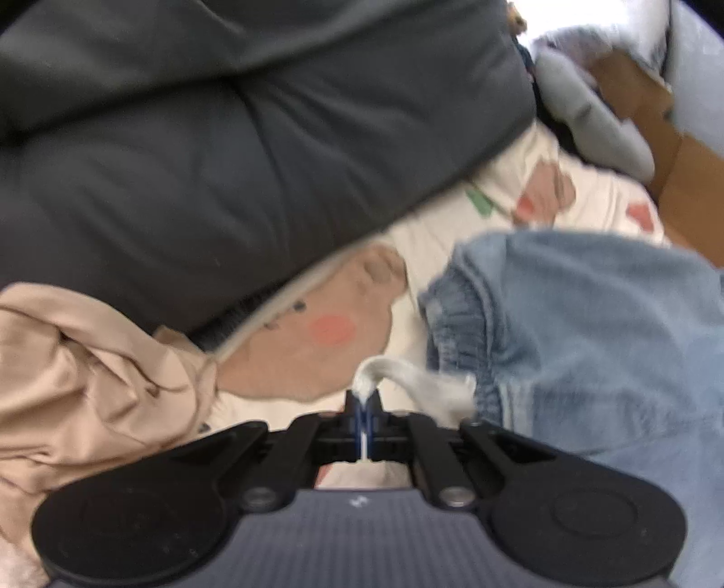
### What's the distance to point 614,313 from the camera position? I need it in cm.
24.3

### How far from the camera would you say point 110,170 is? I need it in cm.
17.1

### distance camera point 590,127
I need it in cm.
36.9

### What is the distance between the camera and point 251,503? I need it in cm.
5.8

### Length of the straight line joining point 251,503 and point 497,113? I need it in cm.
47.1

